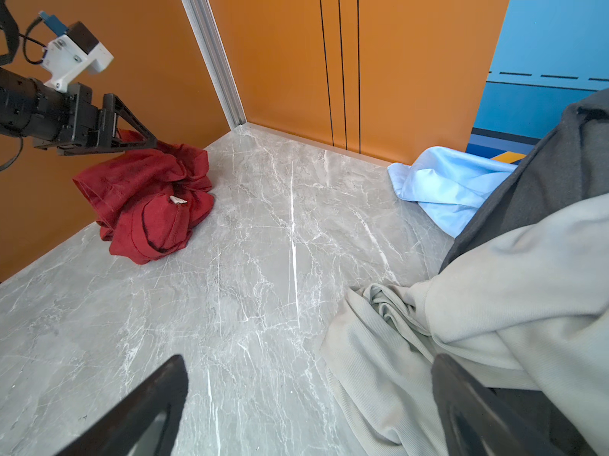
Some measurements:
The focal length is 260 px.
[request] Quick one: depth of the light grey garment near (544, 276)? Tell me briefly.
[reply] Roughly 16.9 cm.
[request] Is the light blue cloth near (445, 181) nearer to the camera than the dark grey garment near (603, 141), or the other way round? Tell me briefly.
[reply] The nearer one is the dark grey garment.
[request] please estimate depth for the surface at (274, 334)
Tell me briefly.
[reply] Maybe 32.0 cm.
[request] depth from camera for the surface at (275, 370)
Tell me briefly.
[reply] Roughly 29.3 cm from the viewpoint.
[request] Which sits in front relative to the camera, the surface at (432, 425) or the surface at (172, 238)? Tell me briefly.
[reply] The surface at (432, 425) is nearer the lens.
